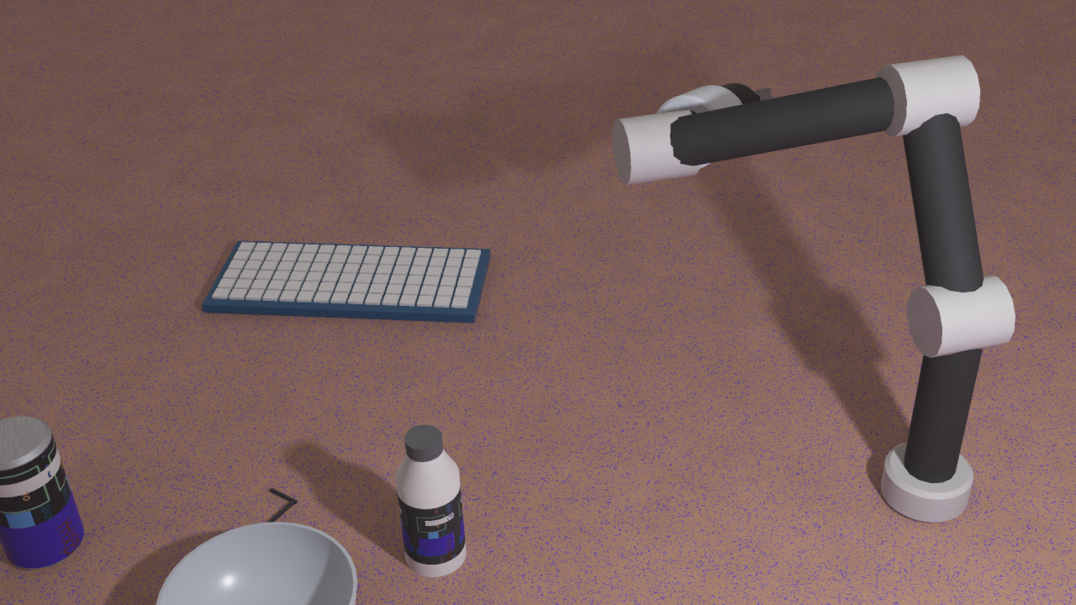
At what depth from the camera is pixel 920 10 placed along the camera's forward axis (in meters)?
2.008

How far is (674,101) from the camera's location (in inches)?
44.71

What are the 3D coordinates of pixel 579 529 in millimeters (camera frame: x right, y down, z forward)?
(36, 198, 1092)

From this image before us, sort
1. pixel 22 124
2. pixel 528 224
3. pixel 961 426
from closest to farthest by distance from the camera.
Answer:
pixel 961 426 → pixel 528 224 → pixel 22 124

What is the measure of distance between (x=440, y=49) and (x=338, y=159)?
1.198ft

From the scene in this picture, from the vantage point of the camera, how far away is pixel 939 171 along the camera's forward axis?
98.0cm

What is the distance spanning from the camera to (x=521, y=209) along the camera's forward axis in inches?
60.55

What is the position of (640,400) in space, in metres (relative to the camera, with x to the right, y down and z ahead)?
(0.101, 0.096, 1.233)

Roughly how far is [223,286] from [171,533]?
1.188 ft

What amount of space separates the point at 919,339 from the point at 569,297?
46.3 cm

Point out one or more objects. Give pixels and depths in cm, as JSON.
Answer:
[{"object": "can", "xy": [35, 497], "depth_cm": 102.8}, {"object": "keyboard", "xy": [350, 281], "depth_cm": 138.9}]

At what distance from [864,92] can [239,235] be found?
0.806m

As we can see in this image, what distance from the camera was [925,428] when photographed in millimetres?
1049

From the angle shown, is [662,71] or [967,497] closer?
[967,497]

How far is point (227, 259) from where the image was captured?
1.442 m

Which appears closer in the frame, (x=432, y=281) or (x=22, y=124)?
(x=432, y=281)

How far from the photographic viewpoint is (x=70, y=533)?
1072mm

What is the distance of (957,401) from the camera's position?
102.4cm
